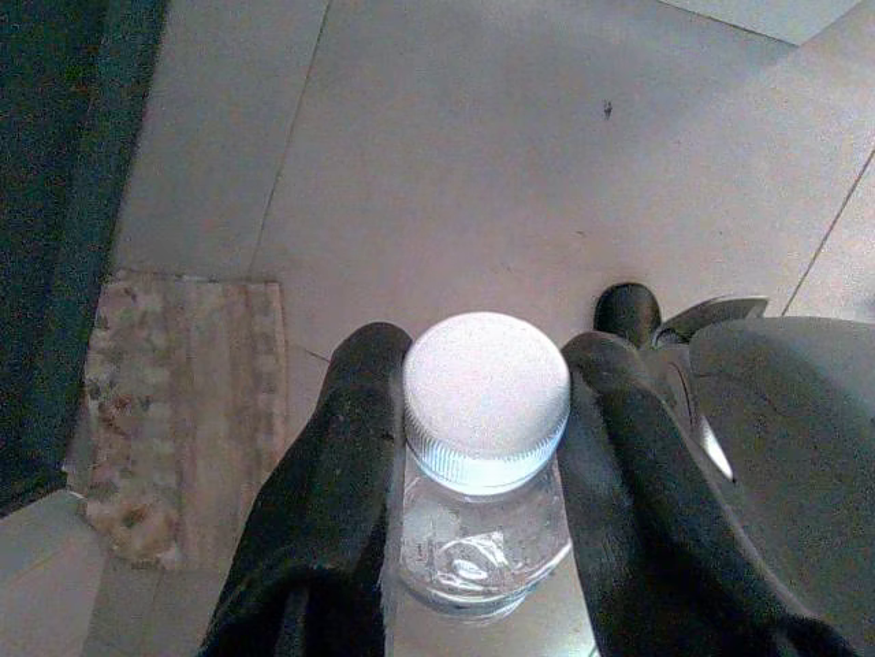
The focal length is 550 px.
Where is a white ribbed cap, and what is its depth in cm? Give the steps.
Position in the image: (487, 382)
Endpoints: (486, 312), (486, 493)
Size in the image = 493 − 312 = 181 px
Physical size ≈ 3.0 cm
Depth = focal length × physical size ÷ size in the image = 550 × 3.0 ÷ 181 = 9.1 cm
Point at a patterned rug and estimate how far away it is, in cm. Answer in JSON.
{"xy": [186, 355], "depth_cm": 71.7}
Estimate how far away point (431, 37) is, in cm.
60.1
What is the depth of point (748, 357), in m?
0.221
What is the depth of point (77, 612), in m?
0.795
